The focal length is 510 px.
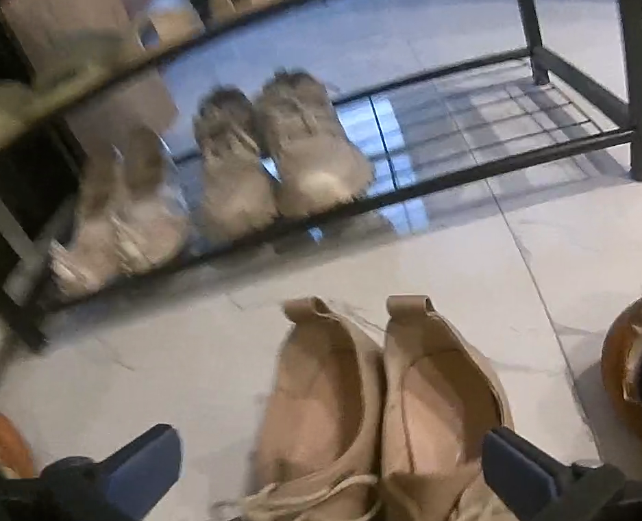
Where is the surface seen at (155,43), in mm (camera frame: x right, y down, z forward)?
(-161, -217, 454)

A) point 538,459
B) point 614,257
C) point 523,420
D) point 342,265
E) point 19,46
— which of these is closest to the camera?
point 538,459

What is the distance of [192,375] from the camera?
47.1cm

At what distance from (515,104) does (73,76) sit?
57.3 centimetres

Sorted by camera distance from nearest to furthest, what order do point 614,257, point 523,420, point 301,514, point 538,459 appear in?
point 538,459, point 301,514, point 523,420, point 614,257

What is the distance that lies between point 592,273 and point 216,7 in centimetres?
40.6

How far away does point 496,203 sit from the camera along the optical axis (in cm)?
50.6

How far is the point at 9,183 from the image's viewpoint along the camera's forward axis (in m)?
0.640

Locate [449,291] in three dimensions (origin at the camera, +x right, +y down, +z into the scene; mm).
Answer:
(111, 25, 432)

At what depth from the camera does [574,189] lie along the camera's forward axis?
1.565ft

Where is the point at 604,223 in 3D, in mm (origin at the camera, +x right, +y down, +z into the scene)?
(262, -41, 423)

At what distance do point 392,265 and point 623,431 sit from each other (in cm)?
26.8

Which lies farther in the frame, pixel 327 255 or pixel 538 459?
pixel 327 255

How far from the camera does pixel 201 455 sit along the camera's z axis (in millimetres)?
389

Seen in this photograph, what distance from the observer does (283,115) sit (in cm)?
55.5

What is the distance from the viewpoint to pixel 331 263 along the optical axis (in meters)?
0.524

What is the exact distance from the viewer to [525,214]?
1.555 ft

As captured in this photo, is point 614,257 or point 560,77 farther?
point 560,77

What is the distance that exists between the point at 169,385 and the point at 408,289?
24.5cm

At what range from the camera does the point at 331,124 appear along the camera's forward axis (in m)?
0.517

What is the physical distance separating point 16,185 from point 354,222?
49.7 cm

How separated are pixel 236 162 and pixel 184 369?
0.233m

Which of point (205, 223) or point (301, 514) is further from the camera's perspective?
point (205, 223)
